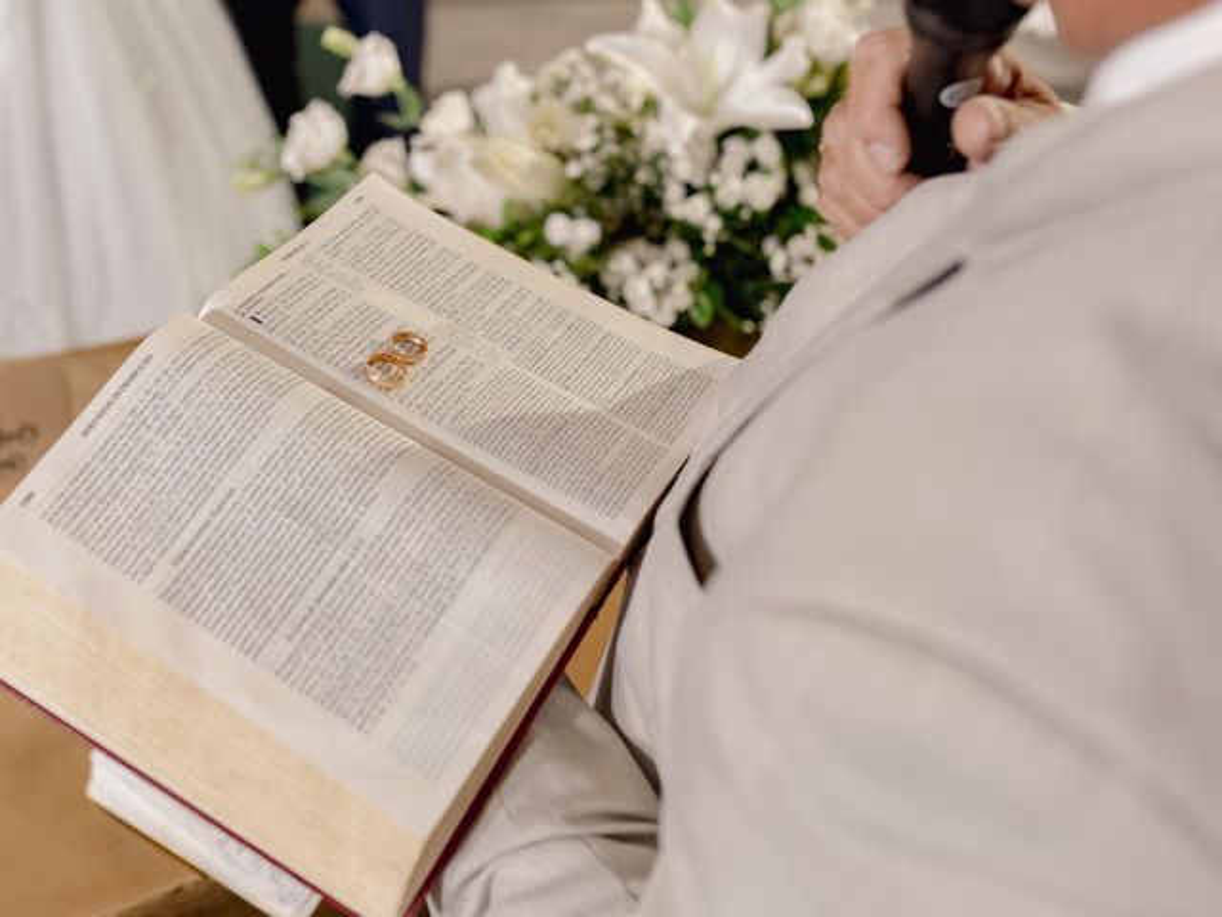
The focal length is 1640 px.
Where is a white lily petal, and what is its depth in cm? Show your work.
Location: (650, 65)
Edge pixels: (596, 35), (701, 100)
Apparent size = sqrt((701 - 596)^2 + (100 - 35)^2) = 123 px
True size: about 7.3 cm
Distance = focal length * true size / apparent size = 1640 * 7.3 / 123 = 97.3 cm
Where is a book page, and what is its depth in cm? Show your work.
Location: (484, 358)
Edge pixels: (266, 258), (686, 453)
Apparent size = sqrt((686 - 266)^2 + (453 - 258)^2) = 463 px
True size: about 22.7 cm
Distance = focal length * true size / apparent size = 1640 * 22.7 / 463 = 80.4 cm
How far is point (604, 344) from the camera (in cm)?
82.6
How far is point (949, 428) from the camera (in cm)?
52.3
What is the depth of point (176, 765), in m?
0.692
